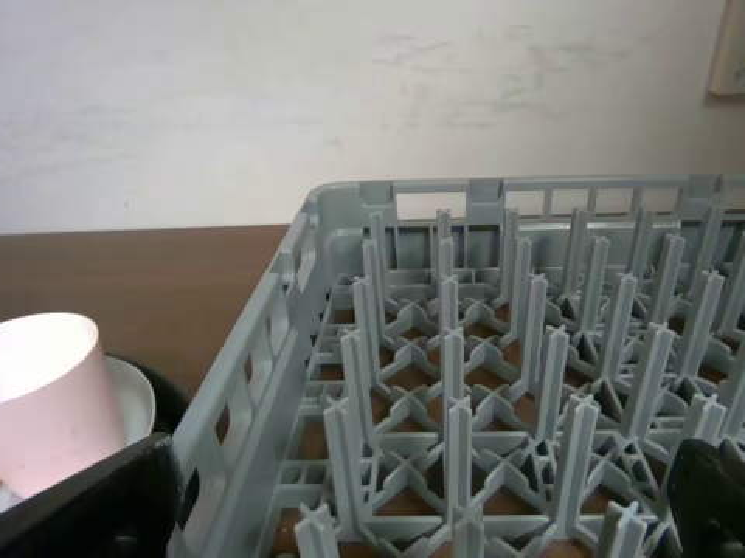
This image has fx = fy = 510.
How far is the pink cup laterally from where the fingertips are? Use millimetres.
left: 191 mm
I need the approach-axis distance from the fingertips to the pink cup. Use millimetres.
114 mm
